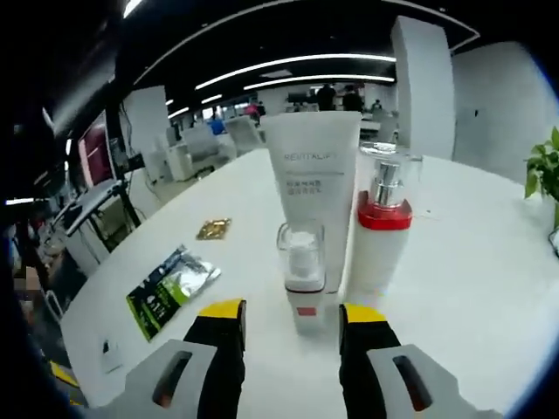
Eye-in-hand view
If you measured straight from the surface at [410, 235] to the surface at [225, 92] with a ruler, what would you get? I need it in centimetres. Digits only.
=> 541.0
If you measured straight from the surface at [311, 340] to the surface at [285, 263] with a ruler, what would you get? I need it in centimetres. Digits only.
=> 10.4
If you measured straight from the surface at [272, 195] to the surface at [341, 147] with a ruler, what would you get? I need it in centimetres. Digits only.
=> 34.7
